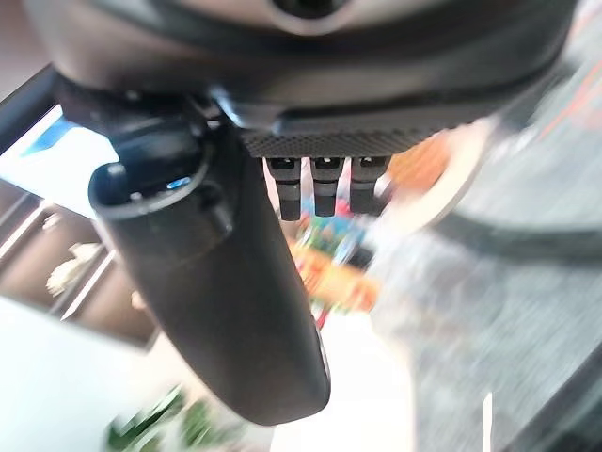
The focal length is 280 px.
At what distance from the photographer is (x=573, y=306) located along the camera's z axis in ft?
0.74

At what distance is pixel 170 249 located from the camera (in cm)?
6.8

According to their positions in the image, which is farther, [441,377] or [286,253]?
[441,377]

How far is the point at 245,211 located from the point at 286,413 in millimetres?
99

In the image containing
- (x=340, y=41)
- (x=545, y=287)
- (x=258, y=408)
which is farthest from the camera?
(x=545, y=287)

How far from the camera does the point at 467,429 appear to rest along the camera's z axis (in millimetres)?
259

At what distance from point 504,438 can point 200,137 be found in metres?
0.30

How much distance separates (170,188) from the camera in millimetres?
65

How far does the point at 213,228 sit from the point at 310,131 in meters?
0.03

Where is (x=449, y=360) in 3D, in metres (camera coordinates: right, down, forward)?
(0.160, 0.137, 0.314)

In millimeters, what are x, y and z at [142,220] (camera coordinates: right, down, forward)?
(-35, -3, 63)

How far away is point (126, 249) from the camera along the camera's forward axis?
2.63 inches

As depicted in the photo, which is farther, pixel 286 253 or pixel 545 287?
pixel 545 287

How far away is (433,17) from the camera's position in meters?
0.04

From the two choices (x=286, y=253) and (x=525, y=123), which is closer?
(x=286, y=253)

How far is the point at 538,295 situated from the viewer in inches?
10.03

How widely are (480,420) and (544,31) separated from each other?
1.010 ft

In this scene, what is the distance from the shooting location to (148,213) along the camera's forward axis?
0.06 metres

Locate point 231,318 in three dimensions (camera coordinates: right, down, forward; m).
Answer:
(-0.021, 0.025, 0.085)

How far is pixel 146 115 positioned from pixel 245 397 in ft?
0.34

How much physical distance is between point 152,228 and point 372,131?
0.05 metres

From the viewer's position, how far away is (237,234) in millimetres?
72

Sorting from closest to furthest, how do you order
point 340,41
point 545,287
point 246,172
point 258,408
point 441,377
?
point 340,41
point 246,172
point 258,408
point 545,287
point 441,377
